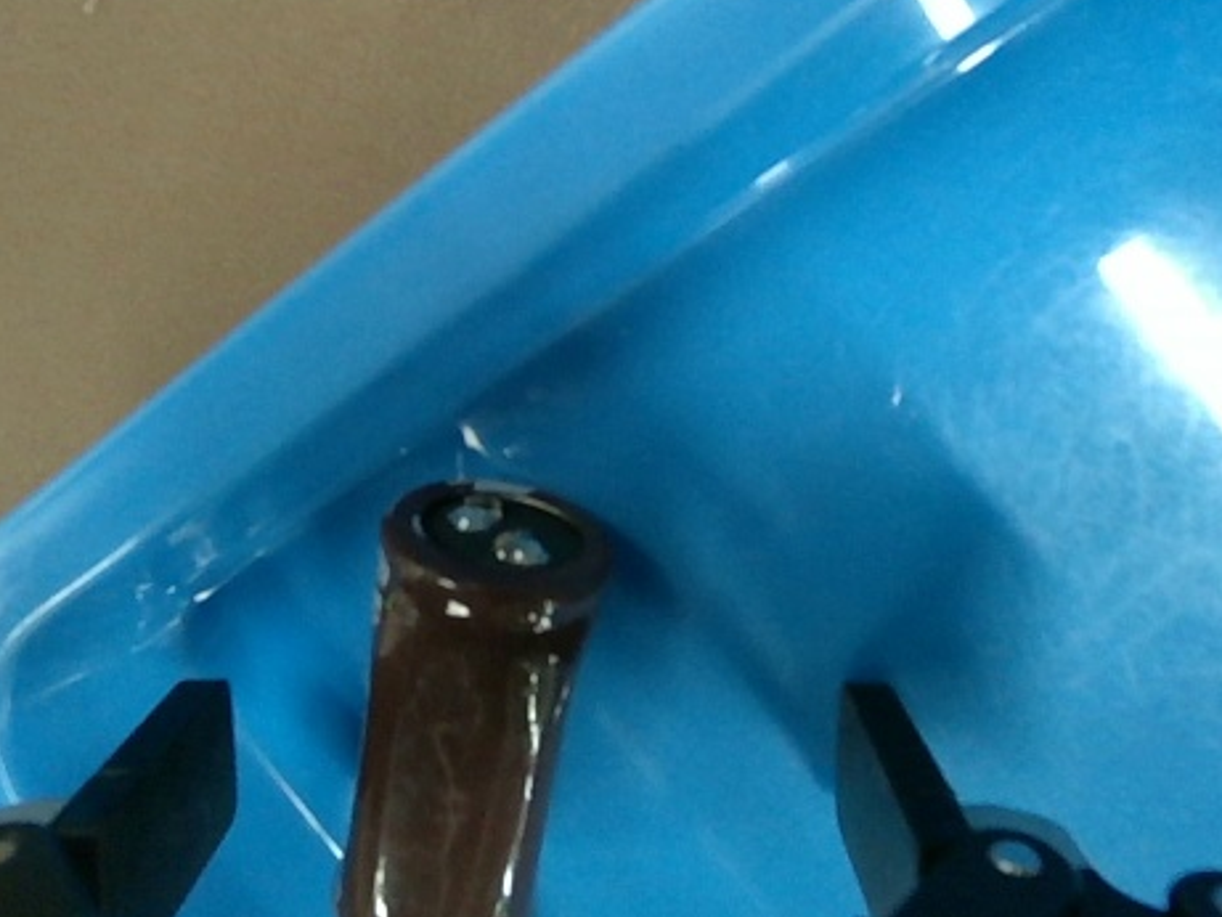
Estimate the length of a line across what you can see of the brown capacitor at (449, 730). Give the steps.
Physical span ≈ 2.4 cm
Endpoints: (367, 720), (559, 744)
Span in pixels = √((559 − 367)² + (744 − 720)²) = 193 px
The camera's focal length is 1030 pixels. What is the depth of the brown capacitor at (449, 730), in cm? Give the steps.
Distance = focal length × physical span / span in pixels = 1030 × 2.4 / 193 = 12.8 cm
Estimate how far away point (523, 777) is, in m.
0.13
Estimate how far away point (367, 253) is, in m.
0.11
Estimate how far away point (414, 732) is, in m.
0.12
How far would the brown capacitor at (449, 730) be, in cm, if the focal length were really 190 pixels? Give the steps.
Distance = focal length × physical span / span in pixels = 190 × 2.4 / 193 = 2.4 cm
